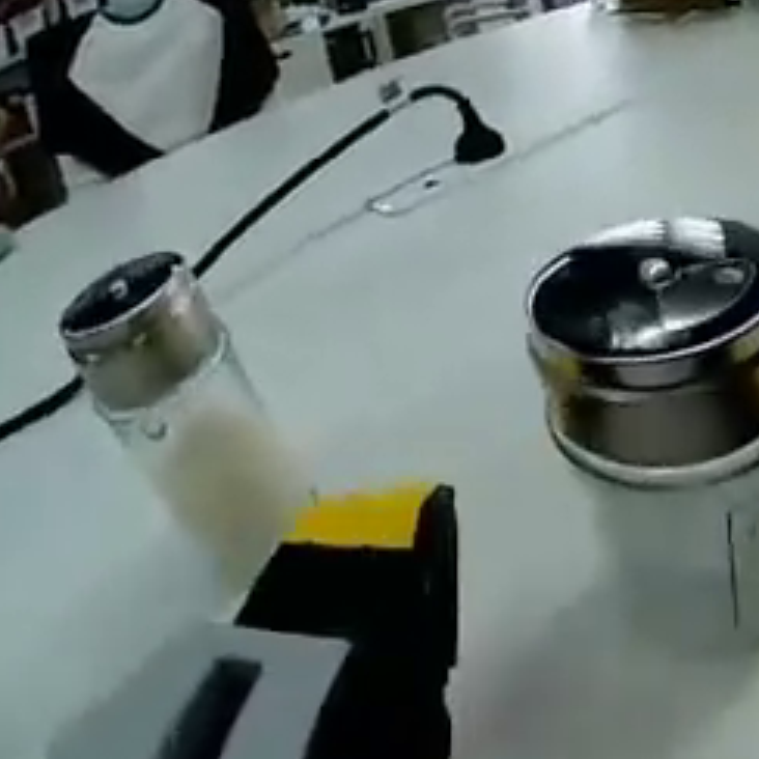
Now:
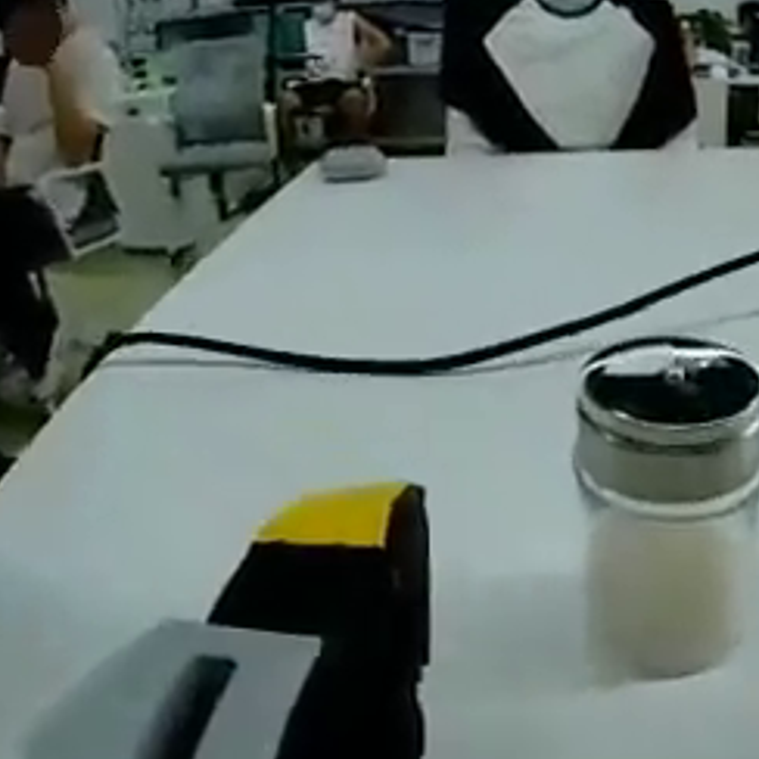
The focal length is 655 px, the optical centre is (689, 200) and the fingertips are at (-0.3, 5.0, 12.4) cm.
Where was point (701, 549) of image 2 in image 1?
[204, 432]
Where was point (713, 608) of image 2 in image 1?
[263, 488]
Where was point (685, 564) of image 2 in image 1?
[203, 451]
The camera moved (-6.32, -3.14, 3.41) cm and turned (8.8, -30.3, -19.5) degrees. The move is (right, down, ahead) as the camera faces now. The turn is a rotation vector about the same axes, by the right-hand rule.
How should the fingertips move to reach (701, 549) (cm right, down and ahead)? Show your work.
In image 1: (204, 432)
Lens distortion: too large to triangulate
Depth by eye ≈ 13.5 cm
Right of the camera ≈ 0.3 cm
Down from the camera ≈ 8.0 cm
Offset = (right, down, depth) - fingertips = (0.3, 8.0, 13.5) - (-0.3, 5.0, 12.4) = (0.6, 3.0, 1.1) cm
Is that point where the fingertips would close? no
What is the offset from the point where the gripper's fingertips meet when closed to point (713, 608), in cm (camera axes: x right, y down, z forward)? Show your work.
In image 1: (263, 488)
Lens distortion: too large to triangulate
Depth by eye ≈ 14.2 cm
Right of the camera ≈ 0.6 cm
Down from the camera ≈ 10.3 cm
Offset = (right, down, depth) - fingertips = (0.6, 10.3, 14.2) - (-0.3, 5.0, 12.4) = (0.9, 5.3, 1.8) cm
Is that point where the fingertips would close? no
